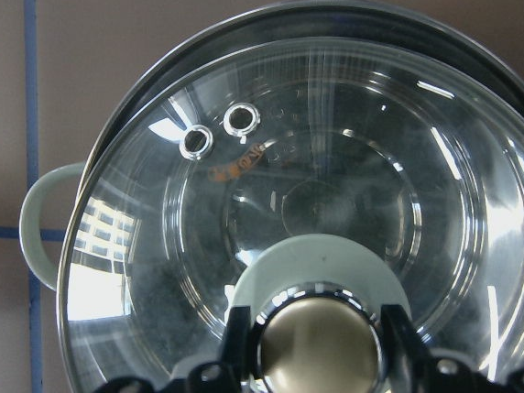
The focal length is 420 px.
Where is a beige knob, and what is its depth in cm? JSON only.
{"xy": [319, 344], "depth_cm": 13.2}
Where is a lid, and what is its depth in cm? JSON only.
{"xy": [147, 259], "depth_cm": 21.7}
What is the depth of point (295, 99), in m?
0.205
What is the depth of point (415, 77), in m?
0.188
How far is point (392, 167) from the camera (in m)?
0.217
